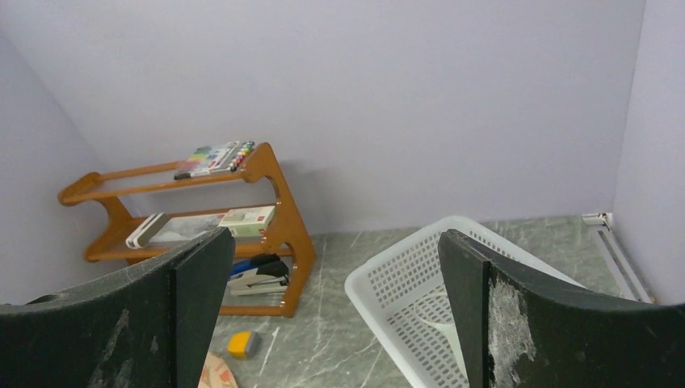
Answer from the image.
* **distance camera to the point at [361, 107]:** 27 inches
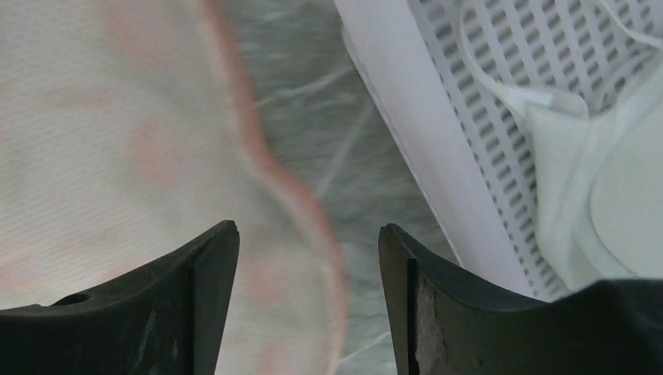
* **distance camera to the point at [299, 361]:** 8 inches
